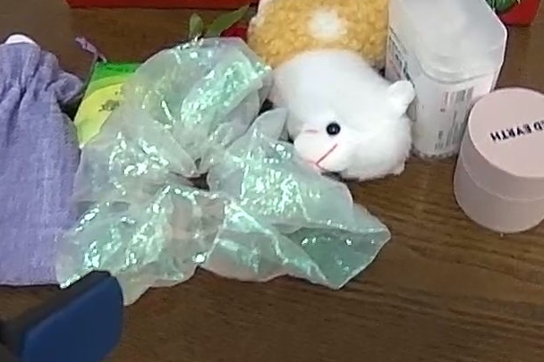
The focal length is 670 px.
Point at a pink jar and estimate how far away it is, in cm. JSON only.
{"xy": [516, 159], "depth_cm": 30.1}
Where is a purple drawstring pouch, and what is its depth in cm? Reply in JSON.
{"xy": [12, 172], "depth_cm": 32.1}
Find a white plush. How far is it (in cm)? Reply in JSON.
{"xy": [342, 124], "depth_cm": 32.1}
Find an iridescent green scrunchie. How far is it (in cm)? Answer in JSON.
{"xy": [208, 183], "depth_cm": 30.9}
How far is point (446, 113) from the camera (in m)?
0.329
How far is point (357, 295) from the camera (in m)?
0.311
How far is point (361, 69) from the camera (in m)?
0.340
